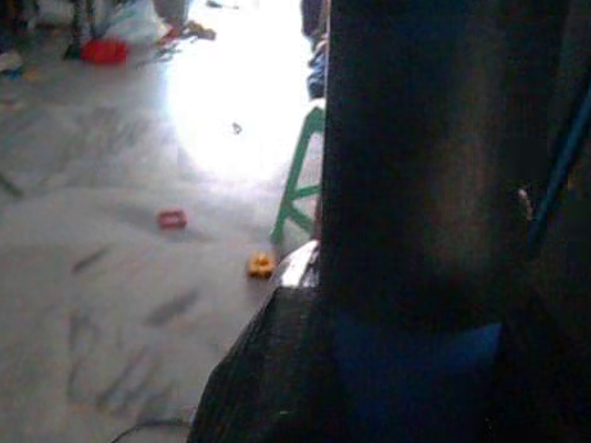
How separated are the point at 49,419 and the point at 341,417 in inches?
40.10

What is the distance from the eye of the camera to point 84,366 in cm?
103.6

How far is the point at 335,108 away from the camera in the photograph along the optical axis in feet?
0.20

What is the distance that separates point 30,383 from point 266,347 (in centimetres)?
108.2

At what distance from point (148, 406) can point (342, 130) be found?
101.2 cm

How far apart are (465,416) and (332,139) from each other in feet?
0.13

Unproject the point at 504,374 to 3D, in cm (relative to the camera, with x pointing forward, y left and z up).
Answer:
(6.6, -2.7, -2.0)

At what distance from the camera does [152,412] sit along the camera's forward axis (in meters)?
0.96

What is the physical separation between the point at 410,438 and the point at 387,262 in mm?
25

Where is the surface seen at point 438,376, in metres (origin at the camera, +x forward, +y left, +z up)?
(0.063, -0.018, -0.019)

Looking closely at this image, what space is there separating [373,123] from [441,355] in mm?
29

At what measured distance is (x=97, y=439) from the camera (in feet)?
2.98

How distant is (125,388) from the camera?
39.37 inches

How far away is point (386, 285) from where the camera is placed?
0.06m

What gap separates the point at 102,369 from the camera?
1.03 metres

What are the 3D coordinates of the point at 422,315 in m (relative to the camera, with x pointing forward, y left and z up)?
(0.060, -0.015, -0.011)

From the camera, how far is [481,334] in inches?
2.41

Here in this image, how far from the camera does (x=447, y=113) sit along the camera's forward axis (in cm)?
5.6
